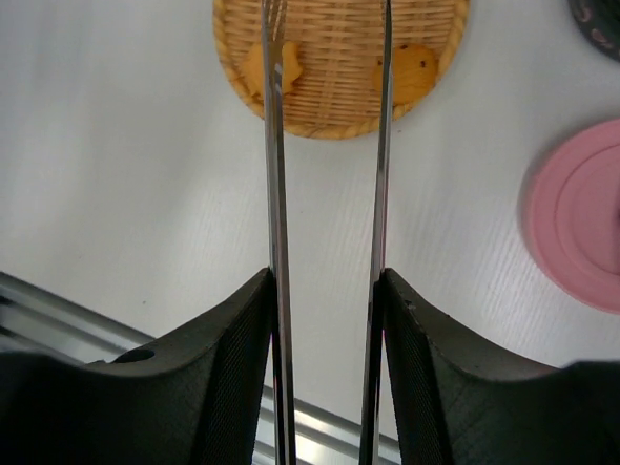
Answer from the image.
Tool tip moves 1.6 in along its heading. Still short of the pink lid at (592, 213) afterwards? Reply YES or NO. YES
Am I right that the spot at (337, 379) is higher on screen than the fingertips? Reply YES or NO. NO
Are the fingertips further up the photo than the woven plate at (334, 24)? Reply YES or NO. NO
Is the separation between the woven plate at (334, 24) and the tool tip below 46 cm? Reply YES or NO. YES
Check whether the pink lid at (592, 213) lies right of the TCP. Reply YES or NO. YES
